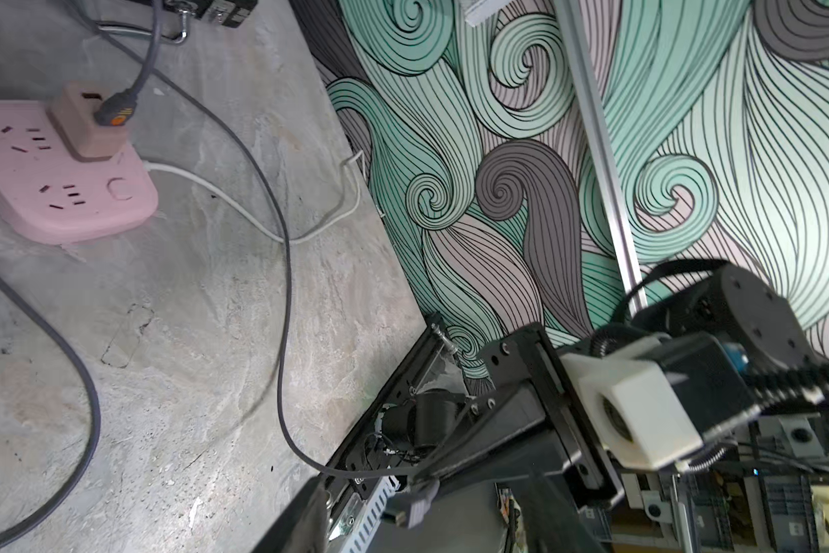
The distance from the fingertips to the pink power strip at column 54, row 192 is 35.1 cm.
The approach depth from the fingertips to the brown adapter at column 85, row 122 is about 21.4 cm.
The fingertips will meet the plug at column 412, row 505 after a gripper-frame move of 0.6 cm to the left, 6.8 cm down and 3.7 cm forward.
To face the brown adapter at column 85, row 122 head-on, the hand should translate 25.1 cm to the left and 8.0 cm up.
